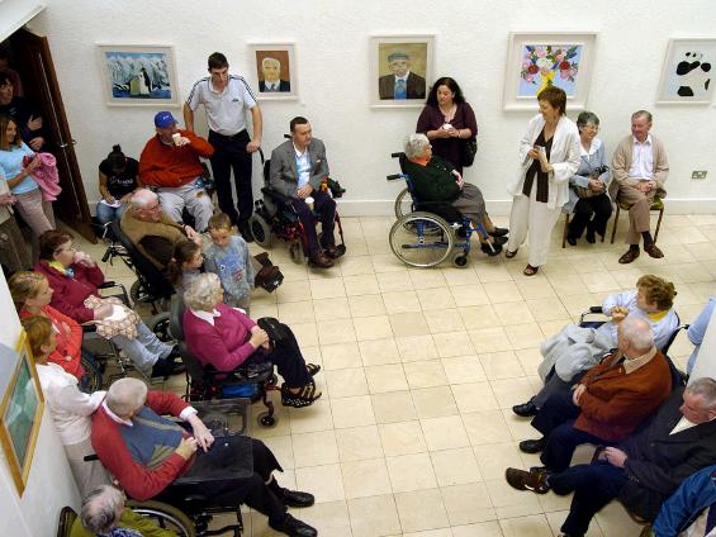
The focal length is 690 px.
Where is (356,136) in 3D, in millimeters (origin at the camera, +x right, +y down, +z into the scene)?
(-12, -1323, 6887)

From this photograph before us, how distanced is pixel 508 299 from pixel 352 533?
2744 millimetres

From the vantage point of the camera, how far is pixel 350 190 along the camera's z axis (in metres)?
7.22

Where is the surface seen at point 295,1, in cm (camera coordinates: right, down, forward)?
(-56, -240, 621)

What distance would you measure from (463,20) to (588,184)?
6.27ft

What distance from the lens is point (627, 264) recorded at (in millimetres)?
6517

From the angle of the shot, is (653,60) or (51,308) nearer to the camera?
(51,308)

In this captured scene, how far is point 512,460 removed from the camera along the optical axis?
14.7 feet

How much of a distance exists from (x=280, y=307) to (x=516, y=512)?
2688 mm

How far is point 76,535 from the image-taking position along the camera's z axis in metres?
3.17

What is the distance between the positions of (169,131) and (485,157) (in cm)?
311

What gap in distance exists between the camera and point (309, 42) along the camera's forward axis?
6.41m

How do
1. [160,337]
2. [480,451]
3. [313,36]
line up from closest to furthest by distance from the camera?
[480,451] → [160,337] → [313,36]

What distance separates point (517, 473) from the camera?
4291 mm

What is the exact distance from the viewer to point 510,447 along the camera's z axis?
458 cm

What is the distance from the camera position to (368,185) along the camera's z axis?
7191 mm

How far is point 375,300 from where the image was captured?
19.8 ft

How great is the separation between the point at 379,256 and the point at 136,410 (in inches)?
140

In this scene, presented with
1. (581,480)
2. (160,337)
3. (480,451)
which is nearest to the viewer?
(581,480)

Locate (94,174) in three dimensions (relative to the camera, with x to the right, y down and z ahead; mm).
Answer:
(-2676, -959, 7028)

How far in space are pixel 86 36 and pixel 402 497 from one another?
492cm

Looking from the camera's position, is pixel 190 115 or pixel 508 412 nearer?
pixel 508 412
